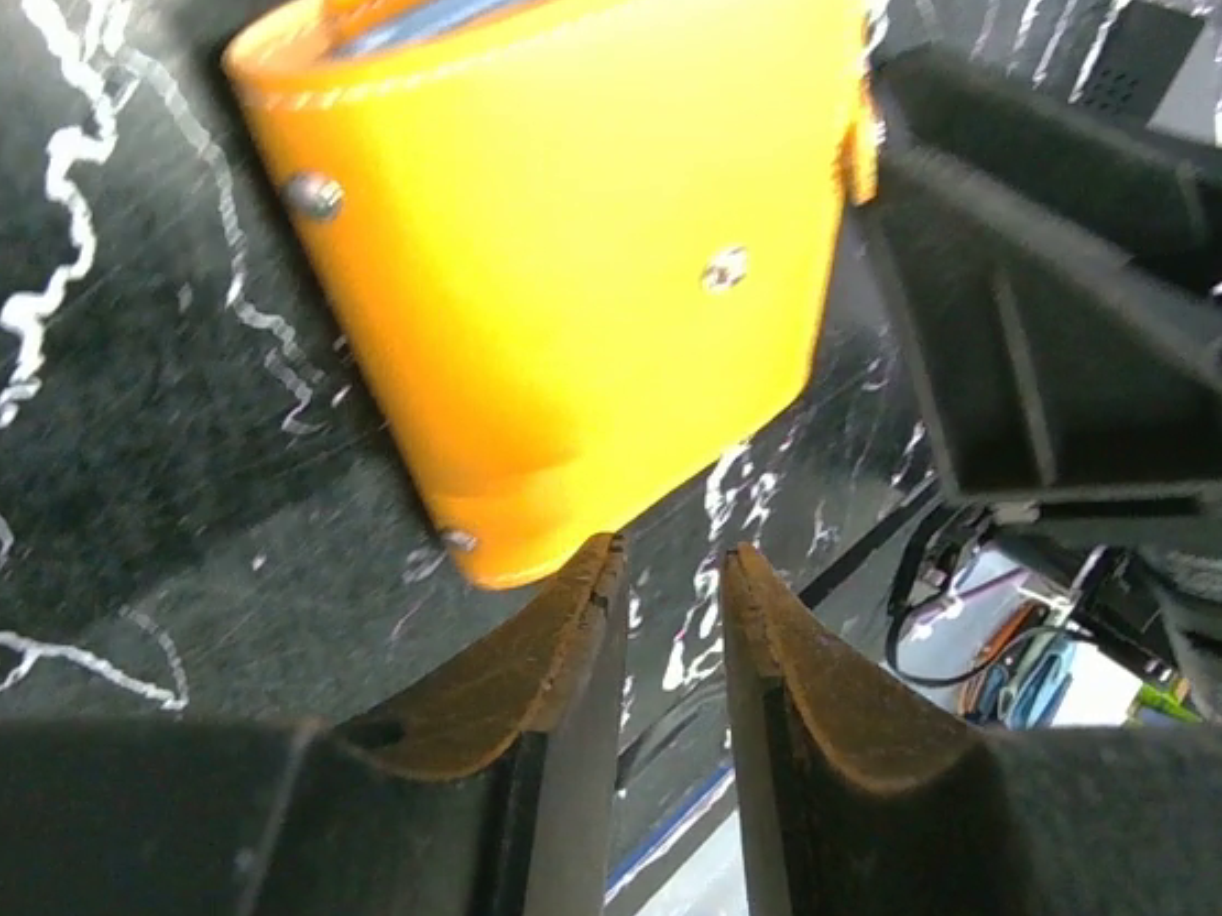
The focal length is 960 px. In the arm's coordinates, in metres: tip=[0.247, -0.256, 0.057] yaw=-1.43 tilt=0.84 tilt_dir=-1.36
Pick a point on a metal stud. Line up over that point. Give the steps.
Metal stud: at (309, 190)
Where the gripper would land: (564, 476)
Gap right in the picture: about -0.023 m
Gap up in the picture: about 0.061 m
Picture right, in the arm's axes = (cos(yaw), sin(yaw)) = (cos(-1.43), sin(-1.43)) = (0.140, -0.990)
Picture up, in the arm's axes = (-sin(yaw), cos(yaw)) = (0.990, 0.140)
Move = gap right * picture right + gap up * picture up = -0.023 * (0.140, -0.990) + 0.061 * (0.990, 0.140) = (0.057, 0.031) m
Target = tip + move = (0.247, -0.256) + (0.057, 0.031) = (0.304, -0.225) m
Distance to move = sqrt(0.057^2 + 0.031^2) = 0.065 m
Already lined up (within 0.02 m)? 0.065 >= 0.02, so no
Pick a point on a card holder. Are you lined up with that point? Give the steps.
Card holder: at (569, 168)
Where the gripper would land: (564, 476)
Gap right in the picture: about 0.004 m
Gap up in the picture: about 0.058 m
Picture right, in the arm's axes = (cos(yaw), sin(yaw)) = (cos(-1.43), sin(-1.43)) = (0.140, -0.990)
Picture up, in the arm's axes = (-sin(yaw), cos(yaw)) = (0.990, 0.140)
Move = gap right * picture right + gap up * picture up = 0.004 * (0.140, -0.990) + 0.058 * (0.990, 0.140) = (0.058, 0.004) m
Target = tip + move = (0.247, -0.256) + (0.058, 0.004) = (0.305, -0.252) m
Distance to move = sqrt(0.058^2 + 0.004^2) = 0.058 m
Lined up (within 0.02 m)? 0.058 >= 0.02, so no
